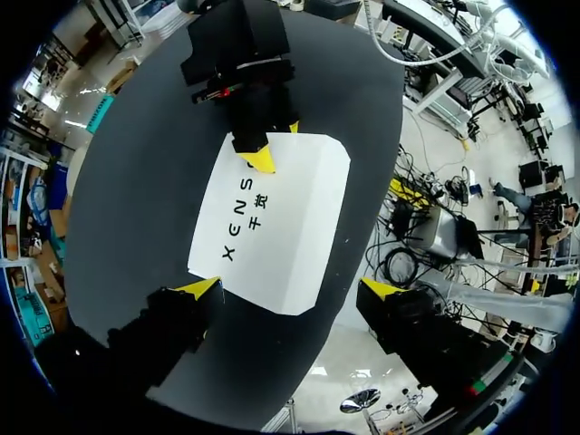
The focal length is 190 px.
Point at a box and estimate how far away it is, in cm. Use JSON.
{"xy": [273, 218], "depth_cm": 19.4}
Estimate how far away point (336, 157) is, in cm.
20.5
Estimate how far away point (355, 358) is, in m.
0.99
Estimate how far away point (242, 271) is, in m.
0.20
